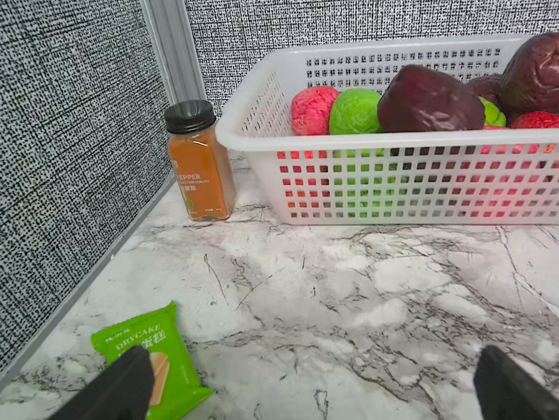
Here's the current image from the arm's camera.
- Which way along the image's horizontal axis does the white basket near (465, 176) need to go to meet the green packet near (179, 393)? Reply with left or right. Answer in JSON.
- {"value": "left"}
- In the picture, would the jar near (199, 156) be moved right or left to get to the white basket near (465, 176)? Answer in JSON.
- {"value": "right"}
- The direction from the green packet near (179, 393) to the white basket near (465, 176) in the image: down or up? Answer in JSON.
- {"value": "up"}
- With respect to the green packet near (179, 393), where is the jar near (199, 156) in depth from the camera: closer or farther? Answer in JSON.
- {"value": "farther"}
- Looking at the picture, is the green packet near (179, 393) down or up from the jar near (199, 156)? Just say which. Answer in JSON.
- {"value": "down"}
